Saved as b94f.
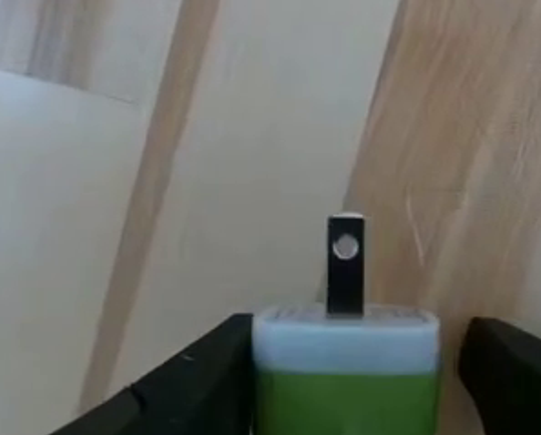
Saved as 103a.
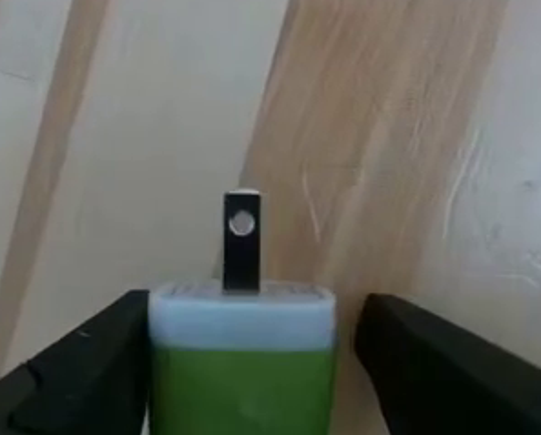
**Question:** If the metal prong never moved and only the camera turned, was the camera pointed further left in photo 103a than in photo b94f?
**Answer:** No

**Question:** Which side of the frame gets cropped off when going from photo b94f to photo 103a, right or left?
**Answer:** Left

